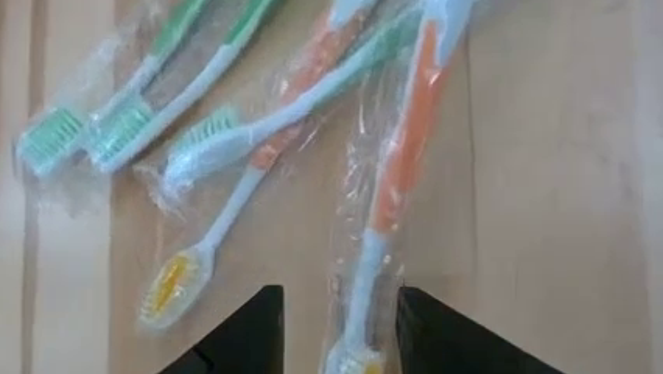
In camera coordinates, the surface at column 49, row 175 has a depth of 191 mm.
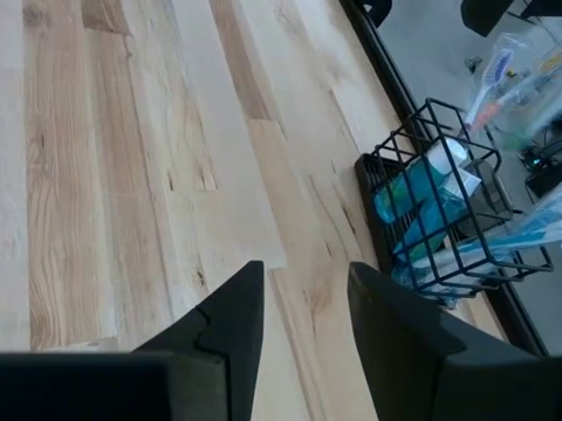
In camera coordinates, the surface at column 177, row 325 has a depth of 67 mm.
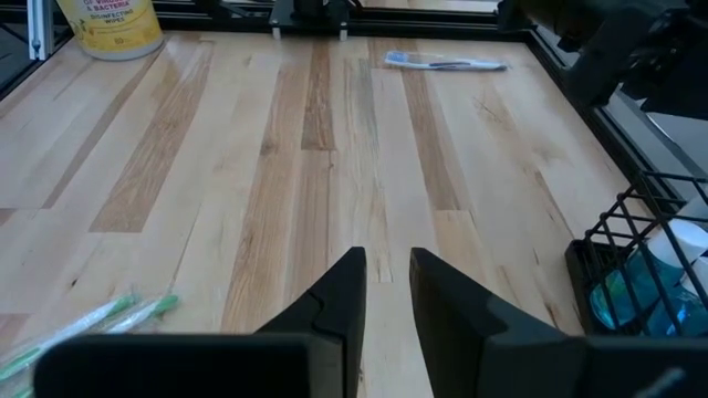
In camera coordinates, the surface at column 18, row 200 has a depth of 330 mm.
